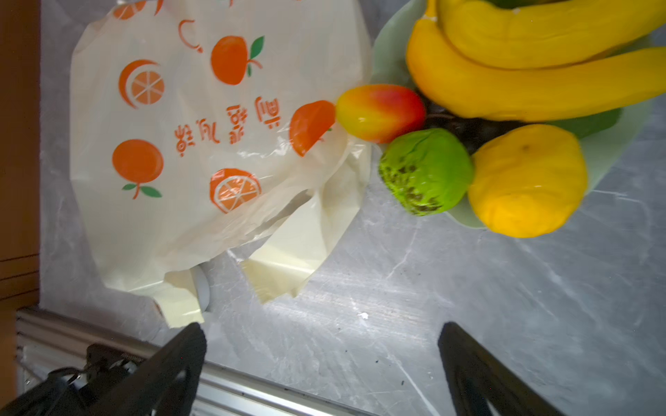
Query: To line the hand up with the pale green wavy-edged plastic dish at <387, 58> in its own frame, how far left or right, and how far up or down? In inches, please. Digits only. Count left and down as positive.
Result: -2.4, -4.2
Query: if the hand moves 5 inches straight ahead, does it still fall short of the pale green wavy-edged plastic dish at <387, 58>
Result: Yes
